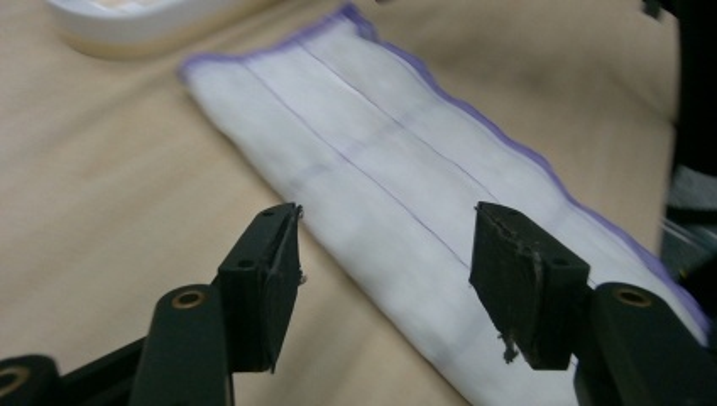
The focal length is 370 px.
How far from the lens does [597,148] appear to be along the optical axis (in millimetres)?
244

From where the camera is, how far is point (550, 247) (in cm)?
7.5

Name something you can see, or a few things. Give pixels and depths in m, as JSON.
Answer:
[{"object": "cloth", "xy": [379, 153], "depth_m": 0.198}]

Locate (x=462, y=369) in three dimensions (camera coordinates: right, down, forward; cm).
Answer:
(4.1, 6.5, 14.3)

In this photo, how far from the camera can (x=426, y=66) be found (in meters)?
0.25

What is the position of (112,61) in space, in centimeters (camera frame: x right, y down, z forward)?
(-13.1, -7.6, 19.4)

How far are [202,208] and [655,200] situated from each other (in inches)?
10.27

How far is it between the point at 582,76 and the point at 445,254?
0.22 m

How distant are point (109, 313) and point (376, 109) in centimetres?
16.3

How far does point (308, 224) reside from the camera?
0.540ft

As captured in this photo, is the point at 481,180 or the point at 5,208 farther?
the point at 481,180

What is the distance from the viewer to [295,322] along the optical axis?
140 mm

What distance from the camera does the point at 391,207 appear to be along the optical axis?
0.591ft

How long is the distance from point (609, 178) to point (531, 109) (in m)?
0.07

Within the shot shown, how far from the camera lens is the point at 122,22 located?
184 millimetres

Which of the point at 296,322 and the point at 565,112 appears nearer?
the point at 296,322

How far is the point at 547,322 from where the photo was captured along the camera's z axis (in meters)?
0.07

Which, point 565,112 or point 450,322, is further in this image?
point 565,112
